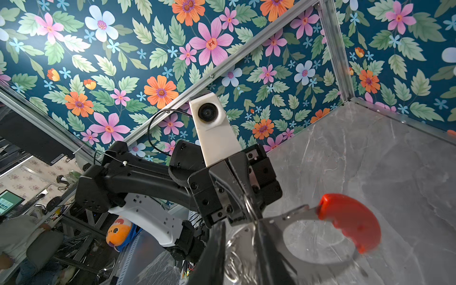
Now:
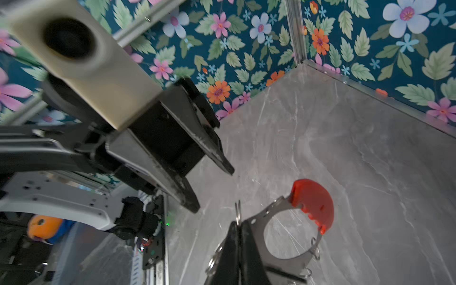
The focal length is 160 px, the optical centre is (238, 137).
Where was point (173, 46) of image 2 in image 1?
[228, 93]
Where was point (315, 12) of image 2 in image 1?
[361, 56]
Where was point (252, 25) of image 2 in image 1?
[297, 71]
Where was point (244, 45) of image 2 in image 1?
[288, 88]
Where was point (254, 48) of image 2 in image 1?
[298, 90]
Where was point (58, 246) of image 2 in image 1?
[122, 255]
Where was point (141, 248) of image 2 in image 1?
[187, 272]
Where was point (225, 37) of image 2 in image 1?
[271, 83]
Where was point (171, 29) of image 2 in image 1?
[228, 81]
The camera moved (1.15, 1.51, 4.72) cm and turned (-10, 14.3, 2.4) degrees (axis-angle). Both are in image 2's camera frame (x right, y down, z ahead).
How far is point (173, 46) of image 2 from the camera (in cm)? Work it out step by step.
Match in image 1: (228, 93)
Lens distortion: small, but non-square pixels can throw off triangulation
Depth by eye: about 53.5 cm
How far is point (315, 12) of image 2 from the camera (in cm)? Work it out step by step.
Match in image 1: (361, 56)
Lens distortion: small, but non-square pixels can throw off triangulation
Depth by eye: about 52.5 cm
